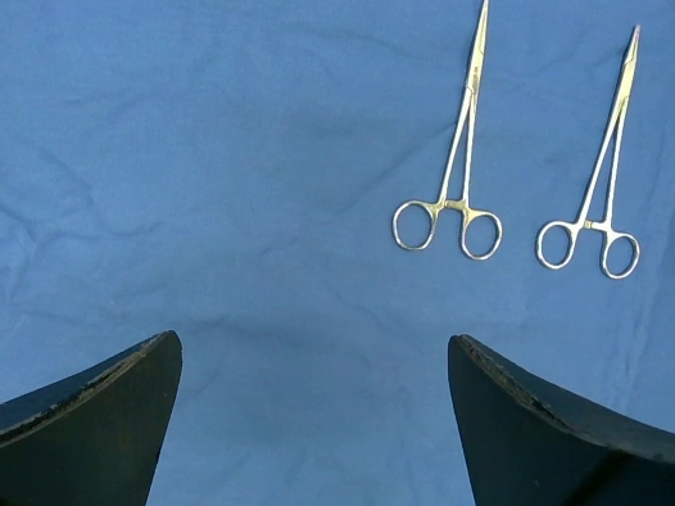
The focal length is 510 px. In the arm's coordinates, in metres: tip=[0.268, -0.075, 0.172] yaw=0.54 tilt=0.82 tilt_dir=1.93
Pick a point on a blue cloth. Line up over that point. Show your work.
Blue cloth: pixel (182, 152)
Where the gripper would land: (279, 293)
Gap right in the picture ≈ -0.054 m
Gap up in the picture ≈ 0.080 m
Picture right, in the arm's axes = (cos(yaw), sin(yaw)) = (cos(0.54), sin(0.54)) = (0.858, 0.514)
Picture up, in the arm's axes = (-sin(yaw), cos(yaw)) = (-0.514, 0.858)
Move = gap right * picture right + gap up * picture up = -0.054 * (0.858, 0.514) + 0.080 * (-0.514, 0.858) = (-0.087, 0.041) m
New position = tip + move = (0.268, -0.075) + (-0.087, 0.041) = (0.181, -0.034) m
Distance to move = sqrt((-0.087)^2 + 0.041^2) = 0.096 m
Lined up before the move (within 0.02 m)? 0.096 >= 0.02, so no
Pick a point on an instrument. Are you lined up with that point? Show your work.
Instrument: pixel (476, 62)
Where the gripper would land: (279, 293)
Gap right in the picture ≈ 0.118 m
Gap up in the picture ≈ 0.139 m
Picture right, in the arm's axes = (cos(yaw), sin(yaw)) = (cos(0.54), sin(0.54)) = (0.858, 0.514)
Picture up, in the arm's axes = (-sin(yaw), cos(yaw)) = (-0.514, 0.858)
Move = gap right * picture right + gap up * picture up = 0.118 * (0.858, 0.514) + 0.139 * (-0.514, 0.858) = (0.030, 0.180) m
New position = tip + move = (0.268, -0.075) + (0.030, 0.180) = (0.298, 0.105) m
Distance to move = sqrt(0.030^2 + 0.180^2) = 0.182 m
Lined up (within 0.02 m)? 0.182 >= 0.02, so no
